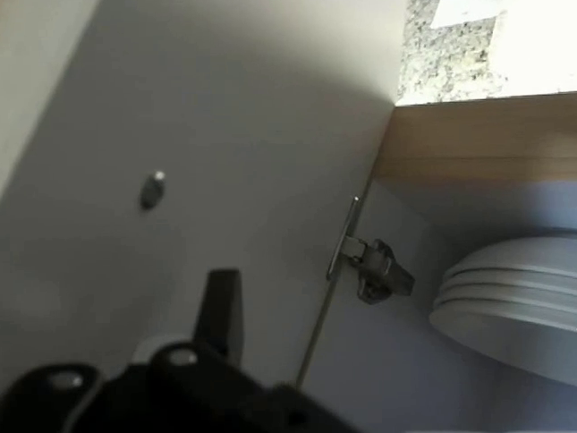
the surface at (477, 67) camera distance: 34.4in.
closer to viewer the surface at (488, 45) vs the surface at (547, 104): The surface at (547, 104).
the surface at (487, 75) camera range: 33.8in.
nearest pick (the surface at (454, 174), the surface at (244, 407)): The surface at (244, 407).
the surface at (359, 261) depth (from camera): 18.4in.
